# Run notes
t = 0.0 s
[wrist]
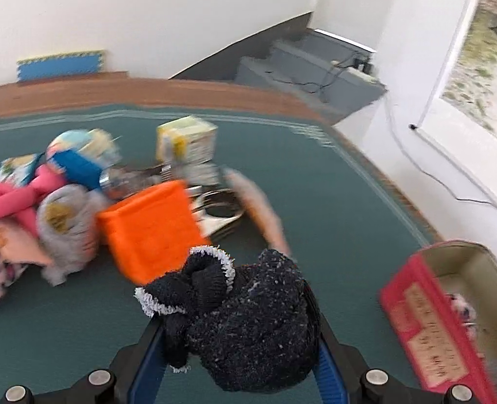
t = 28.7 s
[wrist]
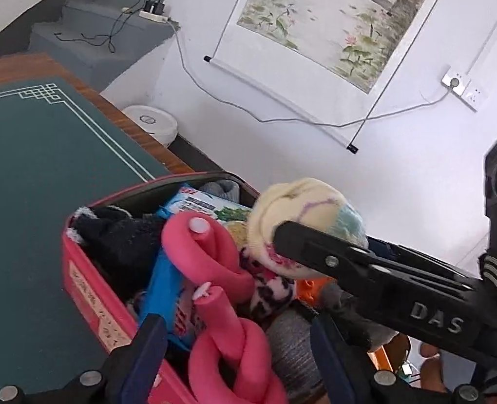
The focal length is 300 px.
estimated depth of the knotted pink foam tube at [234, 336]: 129mm
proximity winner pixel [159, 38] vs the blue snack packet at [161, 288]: the blue snack packet at [161, 288]
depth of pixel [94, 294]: 146mm
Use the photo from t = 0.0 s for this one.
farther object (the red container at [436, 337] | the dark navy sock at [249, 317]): the red container
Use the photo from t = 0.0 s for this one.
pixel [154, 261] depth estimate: 174mm
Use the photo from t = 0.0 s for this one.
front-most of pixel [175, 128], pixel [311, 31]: pixel [175, 128]
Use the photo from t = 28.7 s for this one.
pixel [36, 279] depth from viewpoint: 177mm
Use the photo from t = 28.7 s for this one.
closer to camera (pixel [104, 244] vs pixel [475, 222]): pixel [104, 244]
